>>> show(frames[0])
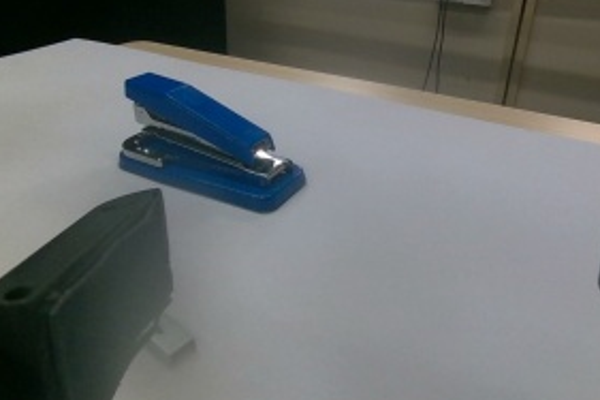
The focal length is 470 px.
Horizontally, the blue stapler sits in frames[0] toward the left.
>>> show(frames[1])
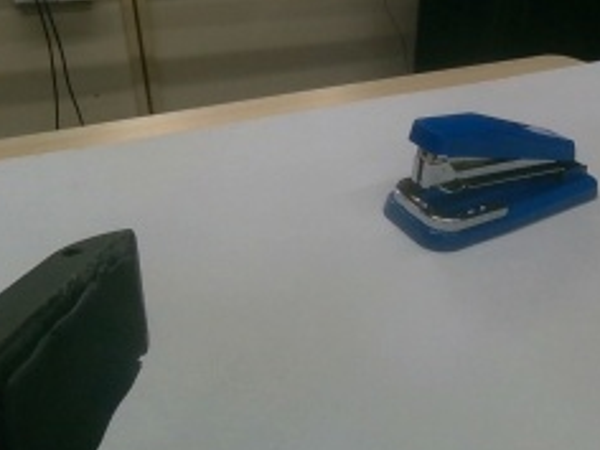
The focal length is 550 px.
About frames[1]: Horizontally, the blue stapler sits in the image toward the right.
